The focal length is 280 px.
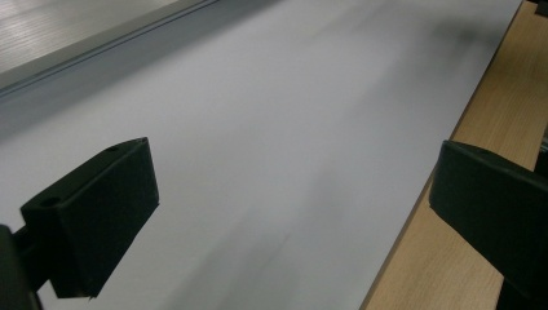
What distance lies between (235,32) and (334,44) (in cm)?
9.0

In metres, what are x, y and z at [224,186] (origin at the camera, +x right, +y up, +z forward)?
(-0.028, -0.018, 0.159)

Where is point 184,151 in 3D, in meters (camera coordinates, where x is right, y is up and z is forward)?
(-0.055, 0.002, 0.171)

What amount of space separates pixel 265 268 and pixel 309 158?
2.83 inches

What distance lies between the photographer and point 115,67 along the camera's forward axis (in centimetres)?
21.3

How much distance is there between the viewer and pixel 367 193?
0.538 feet

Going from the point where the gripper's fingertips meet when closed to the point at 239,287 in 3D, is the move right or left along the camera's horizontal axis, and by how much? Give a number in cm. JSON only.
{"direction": "left", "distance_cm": 2.6}

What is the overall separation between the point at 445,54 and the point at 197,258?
0.278 m

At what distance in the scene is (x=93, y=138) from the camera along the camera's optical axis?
17.1cm

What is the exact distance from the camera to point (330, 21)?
11.06 inches

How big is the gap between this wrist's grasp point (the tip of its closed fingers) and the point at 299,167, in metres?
0.060

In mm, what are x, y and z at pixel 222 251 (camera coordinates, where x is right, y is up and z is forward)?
(-25, -47, 137)

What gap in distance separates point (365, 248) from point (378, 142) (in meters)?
0.076

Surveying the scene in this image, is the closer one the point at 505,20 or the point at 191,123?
the point at 191,123

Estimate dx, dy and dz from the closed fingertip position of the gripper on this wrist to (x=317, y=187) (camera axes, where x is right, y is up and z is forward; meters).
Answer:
(0.015, -0.017, 0.052)

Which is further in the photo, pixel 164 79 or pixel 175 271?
pixel 164 79

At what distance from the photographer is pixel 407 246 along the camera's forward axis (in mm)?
159

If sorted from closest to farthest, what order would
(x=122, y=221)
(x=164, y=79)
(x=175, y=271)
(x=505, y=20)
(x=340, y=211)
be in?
(x=122, y=221), (x=175, y=271), (x=340, y=211), (x=164, y=79), (x=505, y=20)

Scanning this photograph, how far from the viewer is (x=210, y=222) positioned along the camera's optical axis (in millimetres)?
145

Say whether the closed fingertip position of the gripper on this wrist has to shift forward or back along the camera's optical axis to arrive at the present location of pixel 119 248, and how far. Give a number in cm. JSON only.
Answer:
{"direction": "back", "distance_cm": 4.0}

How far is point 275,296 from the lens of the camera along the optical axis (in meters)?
0.126

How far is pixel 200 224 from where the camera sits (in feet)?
0.473

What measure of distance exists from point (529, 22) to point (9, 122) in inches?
19.35

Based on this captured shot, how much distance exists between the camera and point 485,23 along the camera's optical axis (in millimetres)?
307

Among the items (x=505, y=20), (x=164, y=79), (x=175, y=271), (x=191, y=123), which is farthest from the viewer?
(x=505, y=20)

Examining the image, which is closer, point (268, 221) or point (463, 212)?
point (463, 212)

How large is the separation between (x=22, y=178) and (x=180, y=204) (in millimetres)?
88
